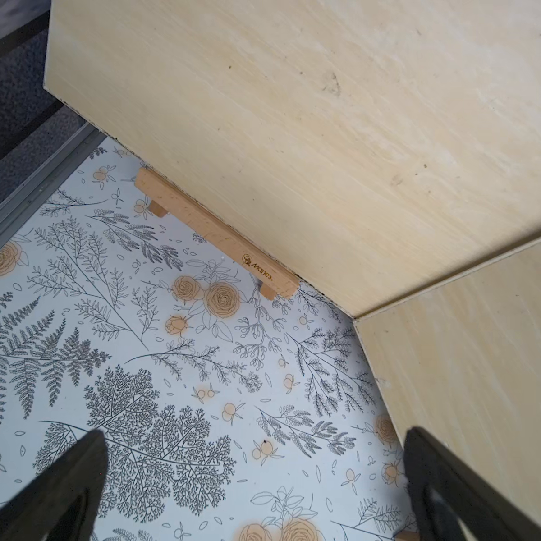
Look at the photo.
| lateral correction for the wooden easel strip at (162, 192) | left |
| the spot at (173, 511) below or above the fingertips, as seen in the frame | below |
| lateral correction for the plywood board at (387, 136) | right |
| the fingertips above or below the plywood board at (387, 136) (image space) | below |
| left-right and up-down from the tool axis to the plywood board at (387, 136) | right 10.5 centimetres and up 6.7 centimetres |
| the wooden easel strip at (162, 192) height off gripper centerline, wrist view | up 1.5 centimetres |
